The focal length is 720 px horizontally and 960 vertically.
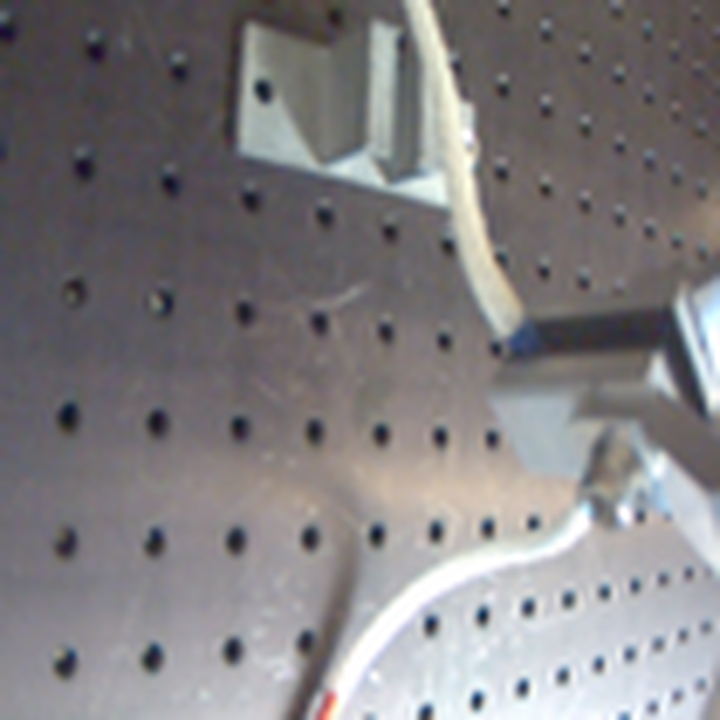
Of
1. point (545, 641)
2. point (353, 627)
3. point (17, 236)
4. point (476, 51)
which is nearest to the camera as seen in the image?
point (17, 236)

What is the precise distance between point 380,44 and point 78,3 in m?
0.083

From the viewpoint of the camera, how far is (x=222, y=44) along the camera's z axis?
19.7 centimetres

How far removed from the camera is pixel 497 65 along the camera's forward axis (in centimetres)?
25.8

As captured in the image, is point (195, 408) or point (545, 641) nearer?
point (195, 408)

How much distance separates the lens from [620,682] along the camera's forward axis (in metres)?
0.307

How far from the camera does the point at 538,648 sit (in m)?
0.273

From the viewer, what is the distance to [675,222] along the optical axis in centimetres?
32.7

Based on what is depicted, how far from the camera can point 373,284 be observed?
22.7cm

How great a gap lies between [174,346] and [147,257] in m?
0.020

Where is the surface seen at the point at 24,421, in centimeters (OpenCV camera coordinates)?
(-8.4, 1.1, 16.8)

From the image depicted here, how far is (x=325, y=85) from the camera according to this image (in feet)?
0.695

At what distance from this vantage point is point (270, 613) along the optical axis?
20.7 centimetres

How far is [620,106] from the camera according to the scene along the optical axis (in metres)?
0.302

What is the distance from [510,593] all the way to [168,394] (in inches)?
5.67

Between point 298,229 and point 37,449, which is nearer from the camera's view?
point 37,449

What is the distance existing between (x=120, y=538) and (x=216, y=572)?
2.9 cm

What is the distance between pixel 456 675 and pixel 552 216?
0.137 m

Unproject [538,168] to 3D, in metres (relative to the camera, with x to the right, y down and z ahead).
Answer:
(0.069, -0.056, 0.270)

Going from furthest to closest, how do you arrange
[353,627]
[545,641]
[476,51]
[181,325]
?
[545,641] > [476,51] > [353,627] > [181,325]

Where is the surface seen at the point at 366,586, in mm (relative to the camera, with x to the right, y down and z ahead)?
(2, 54, 226)
